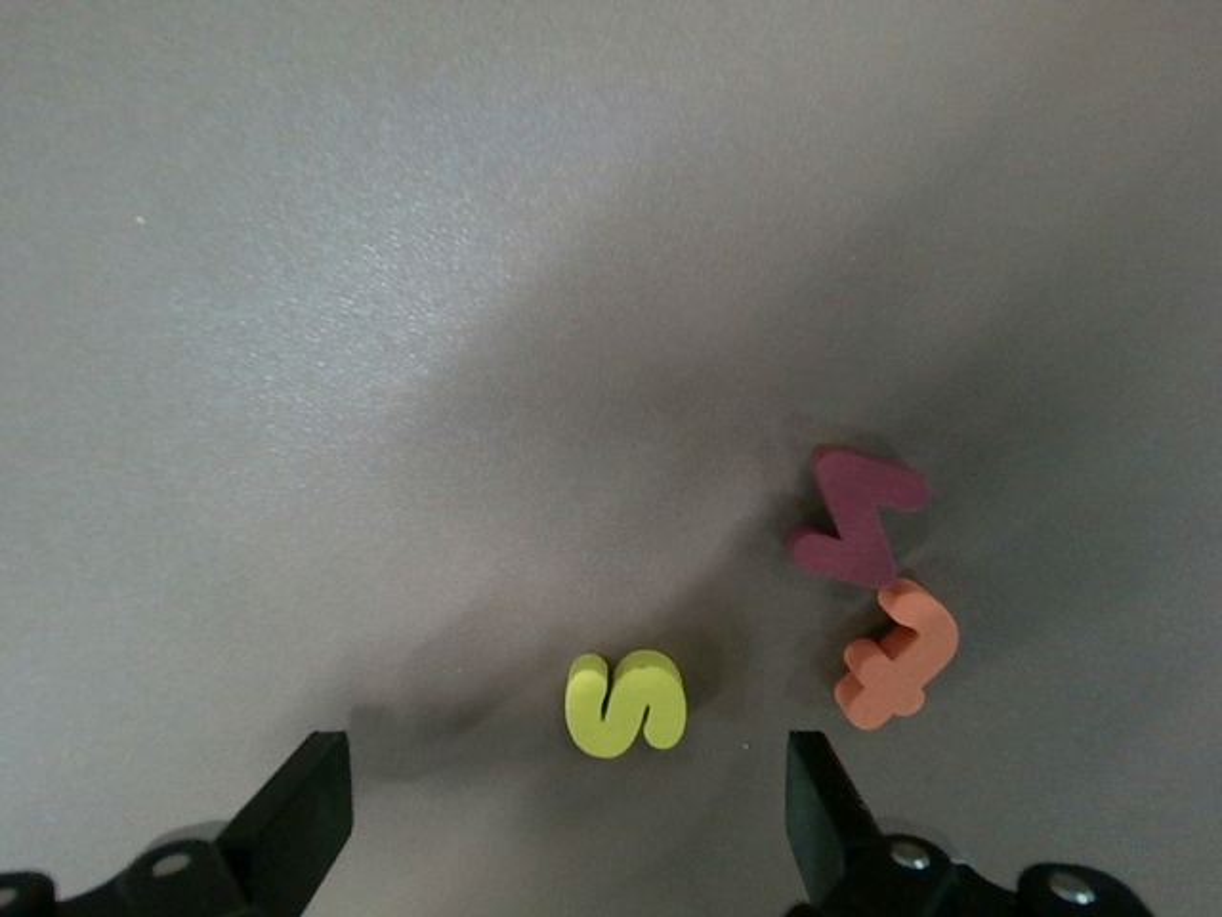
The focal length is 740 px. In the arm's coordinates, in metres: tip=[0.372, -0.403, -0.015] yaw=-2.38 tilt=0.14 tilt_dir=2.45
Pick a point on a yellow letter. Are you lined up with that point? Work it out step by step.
Yellow letter: at (604, 725)
Where the gripper would land: (570, 747)
Gap right in the picture ≈ 0.007 m
Gap up in the picture ≈ 0.014 m
Picture right, in the arm's axes = (cos(yaw), sin(yaw)) = (cos(-2.38), sin(-2.38)) = (-0.724, -0.690)
Picture up, in the arm's axes = (-sin(yaw), cos(yaw)) = (0.690, -0.724)
Move = gap right × picture right + gap up × picture up = 0.007 × (-0.724, -0.690) + 0.014 × (0.690, -0.724) = (0.005, -0.015) m
New position = tip + move = (0.372, -0.403) + (0.005, -0.015) = (0.377, -0.418) m
Length of the move = √(0.005² + (-0.015)²) = 0.016 m
Lined up (within 0.02 m)? 0.016 < 0.02, so yes
